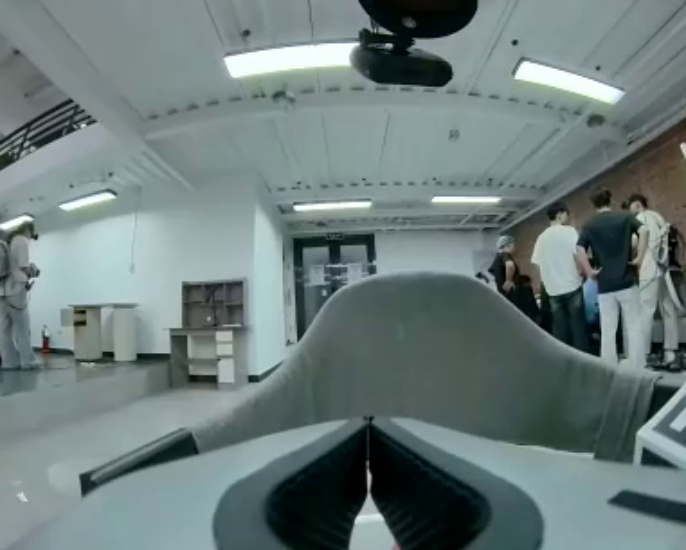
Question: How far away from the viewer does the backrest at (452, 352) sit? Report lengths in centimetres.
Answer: Maybe 35.4 cm.

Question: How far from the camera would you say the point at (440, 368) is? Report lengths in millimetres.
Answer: I'd say 352 mm.

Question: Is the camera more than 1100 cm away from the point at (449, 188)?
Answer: no

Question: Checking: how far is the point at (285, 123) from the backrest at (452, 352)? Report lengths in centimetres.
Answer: About 313.6 cm apart.

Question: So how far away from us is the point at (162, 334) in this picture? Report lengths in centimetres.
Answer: It's about 322.6 cm away.

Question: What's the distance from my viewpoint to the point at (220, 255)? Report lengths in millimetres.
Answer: I'd estimate 3404 mm.

